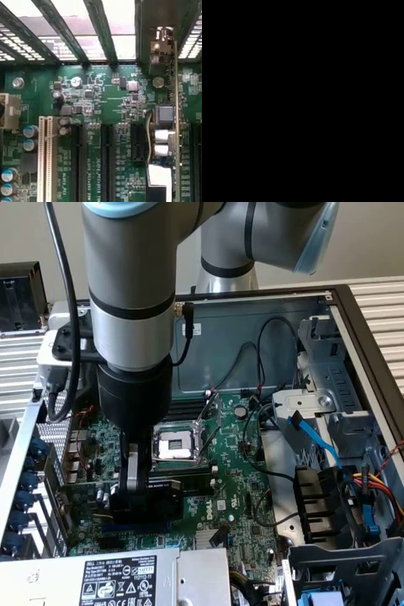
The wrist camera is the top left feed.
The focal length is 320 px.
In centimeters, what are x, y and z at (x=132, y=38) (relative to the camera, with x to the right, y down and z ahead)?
(1.8, -3.5, 17.6)

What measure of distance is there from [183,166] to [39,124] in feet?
0.334

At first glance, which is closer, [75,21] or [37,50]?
[75,21]

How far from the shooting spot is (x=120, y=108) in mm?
224

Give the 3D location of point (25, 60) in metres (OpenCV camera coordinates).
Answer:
(-0.051, -0.027, 0.221)

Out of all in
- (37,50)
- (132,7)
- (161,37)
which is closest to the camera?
(132,7)

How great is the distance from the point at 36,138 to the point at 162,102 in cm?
9.2

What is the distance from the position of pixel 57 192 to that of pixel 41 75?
0.272 ft

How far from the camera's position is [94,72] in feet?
0.752

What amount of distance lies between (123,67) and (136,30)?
0.220ft

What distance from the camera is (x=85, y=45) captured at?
0.637 ft

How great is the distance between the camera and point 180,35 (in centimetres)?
16.6

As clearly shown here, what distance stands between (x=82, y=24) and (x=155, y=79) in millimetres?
82

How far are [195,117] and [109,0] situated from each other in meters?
0.117

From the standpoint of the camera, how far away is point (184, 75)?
8.70 inches

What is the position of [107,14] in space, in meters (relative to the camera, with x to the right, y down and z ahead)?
(0.003, -0.039, 0.144)

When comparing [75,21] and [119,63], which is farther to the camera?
[119,63]

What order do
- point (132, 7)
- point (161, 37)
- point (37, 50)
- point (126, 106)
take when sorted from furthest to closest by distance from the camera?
point (126, 106) > point (37, 50) > point (161, 37) > point (132, 7)

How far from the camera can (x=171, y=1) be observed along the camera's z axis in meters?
0.127

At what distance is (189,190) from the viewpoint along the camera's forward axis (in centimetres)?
21.0

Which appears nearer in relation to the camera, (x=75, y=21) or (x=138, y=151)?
(x=75, y=21)

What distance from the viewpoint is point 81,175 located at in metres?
0.221

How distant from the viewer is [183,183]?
0.691ft
